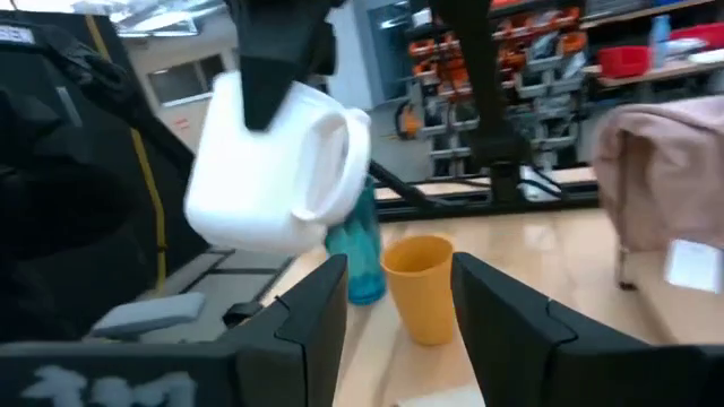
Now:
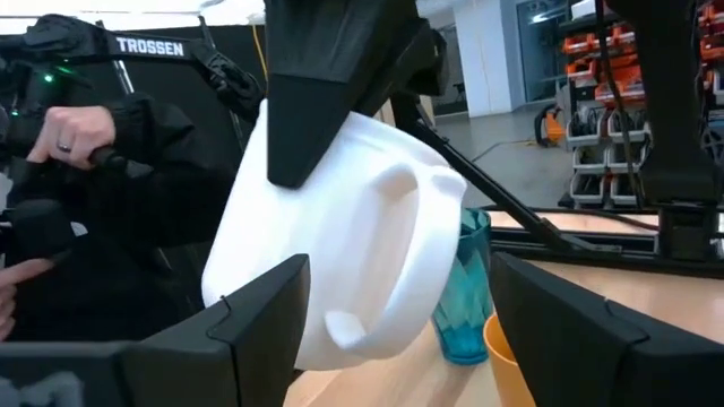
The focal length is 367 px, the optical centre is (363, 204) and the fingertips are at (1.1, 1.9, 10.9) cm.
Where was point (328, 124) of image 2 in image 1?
[281, 89]
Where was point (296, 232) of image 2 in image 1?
[265, 160]
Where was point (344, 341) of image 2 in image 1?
[307, 218]
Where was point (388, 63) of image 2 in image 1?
[313, 51]
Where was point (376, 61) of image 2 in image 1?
[308, 49]
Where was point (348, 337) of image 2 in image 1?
[310, 216]
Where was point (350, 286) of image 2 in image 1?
[304, 192]
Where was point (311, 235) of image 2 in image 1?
[275, 161]
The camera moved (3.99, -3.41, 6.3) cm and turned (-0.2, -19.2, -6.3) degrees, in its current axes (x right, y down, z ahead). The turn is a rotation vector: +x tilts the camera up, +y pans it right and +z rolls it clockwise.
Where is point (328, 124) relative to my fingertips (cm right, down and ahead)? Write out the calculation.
Match in image 1: (281, 89)
Lens distortion: small
Without the rotation = (281, 89) rotated by (0.2, 19.2, 6.3) degrees = (418, 88)
Shift in x = 418 - 328 = 90 px
Pixels from centre = 418 - 363 = 55 px
Depth = (focal length * move right - pixels from centre * move ahead) / shift = (367 * 3.99 - 55 * 6.3) / 90 = (1464.33 - 346.5) / 90 = 1117.83 / 90 = 12.4 cm
Right of the camera = (x - centre x) * depth / focal length = (328 - 363) * 12.4 / 367 = -1.2 cm
Down from the camera = (y - centre y) * depth / focal length = (124 - 204) * 12.4 / 367 = -2.7 cm
Offset = (right, down, depth) - fingertips = (-1.2, -2.7, 12.4) - (1.1, 1.9, 10.9) = (-2.3, -4.6, 1.5) cm
Between the fingers? no
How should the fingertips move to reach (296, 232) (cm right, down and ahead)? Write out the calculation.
Match in image 1: (265, 160)
Lens distortion: small
Without the rotation = (265, 160) rotated by (0.2, 19.2, 6.3) degrees = (395, 156)
Shift in x = 395 - 296 = 99 px
Pixels from centre = 395 - 363 = 32 px
Depth = (focal length * move right - pixels from centre * move ahead) / shift = (367 * 3.99 - 32 * 6.3) / 99 = (1464.33 - 201.6) / 99 = 1262.73 / 99 = 12.8 cm
Right of the camera = (x - centre x) * depth / focal length = (296 - 363) * 12.8 / 367 = -2.3 cm
Down from the camera = (y - centre y) * depth / focal length = (232 - 204) * 12.8 / 367 = 1.0 cm
Offset = (right, down, depth) - fingertips = (-2.3, 1.0, 12.8) - (1.1, 1.9, 10.9) = (-3.4, -0.9, 1.9) cm
Between the fingers? no
